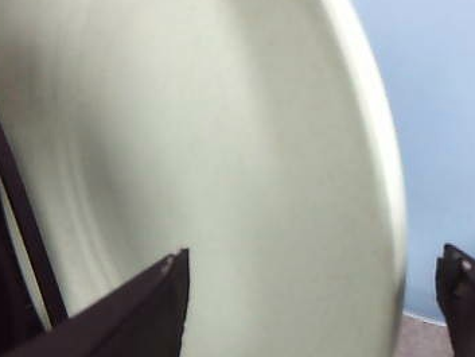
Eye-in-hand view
Vertical misalignment, gripper frame, to the green plate near (172,89): how much and which way? A rough figure will do.
Answer: Up by 0.02 meters
left/right distance from the fingertips to the green plate near (172,89)
A rough figure will do.
Answer: Left by 0.04 meters
how much further does the gripper need to advance to be level with the green plate near (172,89)
A rough figure will do.
Answer: 0.07 meters
